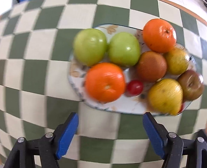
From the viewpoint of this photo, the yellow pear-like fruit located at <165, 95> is 14cm away.
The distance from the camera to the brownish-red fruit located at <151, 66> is 15cm.
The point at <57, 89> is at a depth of 20cm.
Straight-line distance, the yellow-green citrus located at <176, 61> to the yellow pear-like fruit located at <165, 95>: 6cm.
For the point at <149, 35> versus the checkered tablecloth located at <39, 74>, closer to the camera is the point at <149, 35>.
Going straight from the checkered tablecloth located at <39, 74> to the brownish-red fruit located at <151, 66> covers 22cm.
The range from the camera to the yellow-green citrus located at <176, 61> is 15cm.
